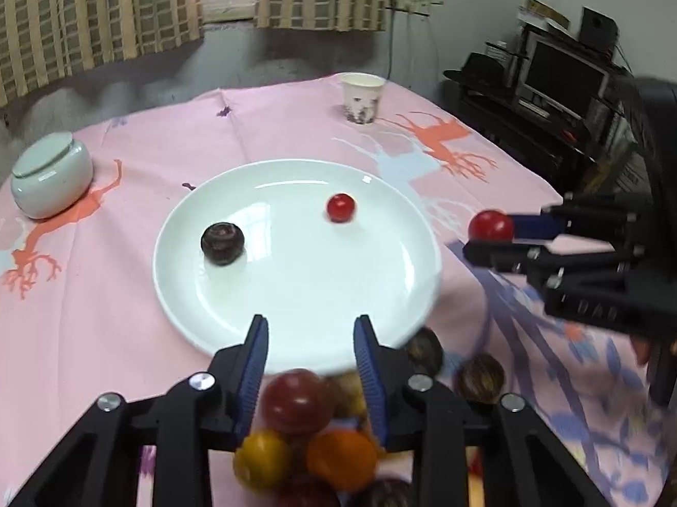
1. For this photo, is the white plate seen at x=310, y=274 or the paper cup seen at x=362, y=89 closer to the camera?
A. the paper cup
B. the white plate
B. the white plate
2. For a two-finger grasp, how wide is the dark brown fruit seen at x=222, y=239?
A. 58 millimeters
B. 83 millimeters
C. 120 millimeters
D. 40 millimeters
D. 40 millimeters
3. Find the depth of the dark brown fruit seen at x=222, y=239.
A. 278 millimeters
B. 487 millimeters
A. 278 millimeters
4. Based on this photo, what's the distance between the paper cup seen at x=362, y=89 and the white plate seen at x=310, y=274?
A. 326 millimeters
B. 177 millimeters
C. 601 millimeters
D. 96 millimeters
A. 326 millimeters
